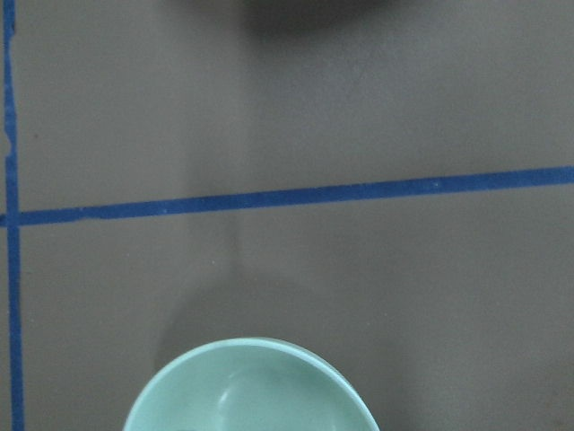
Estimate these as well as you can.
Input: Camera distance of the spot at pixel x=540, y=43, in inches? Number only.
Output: 9.4
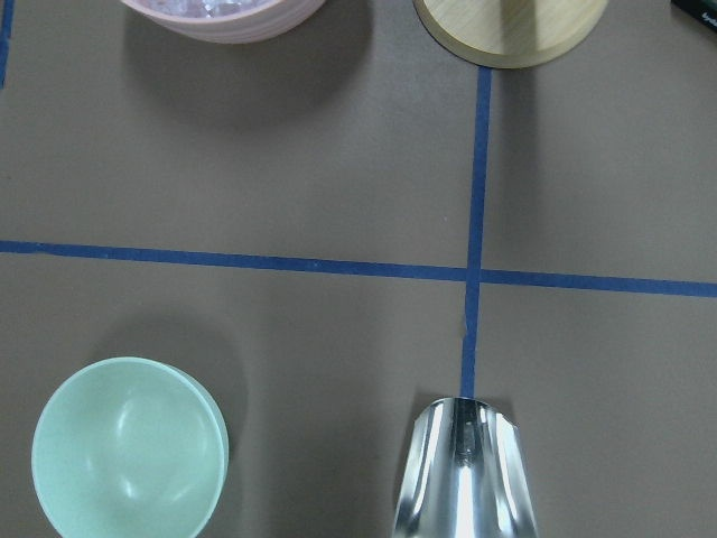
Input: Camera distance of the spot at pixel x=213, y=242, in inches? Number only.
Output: 16.0
